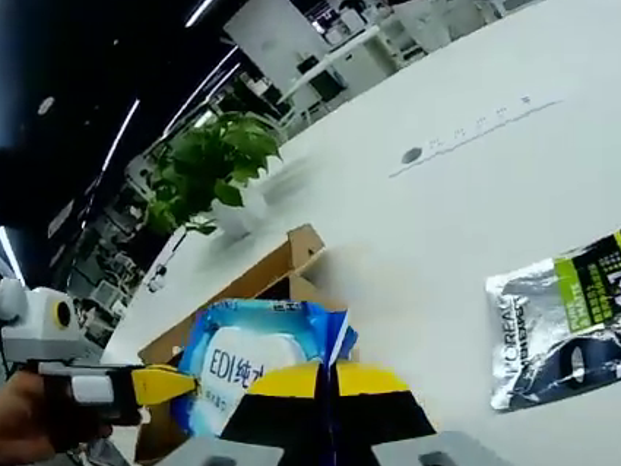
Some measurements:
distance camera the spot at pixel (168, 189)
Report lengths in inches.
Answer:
26.8
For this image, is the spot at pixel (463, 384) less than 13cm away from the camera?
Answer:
No
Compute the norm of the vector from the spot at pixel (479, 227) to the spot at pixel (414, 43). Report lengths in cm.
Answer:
285.3
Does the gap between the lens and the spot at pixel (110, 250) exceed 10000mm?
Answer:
No
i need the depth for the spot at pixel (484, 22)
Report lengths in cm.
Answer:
191.1
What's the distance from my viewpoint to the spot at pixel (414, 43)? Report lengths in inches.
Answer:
93.6
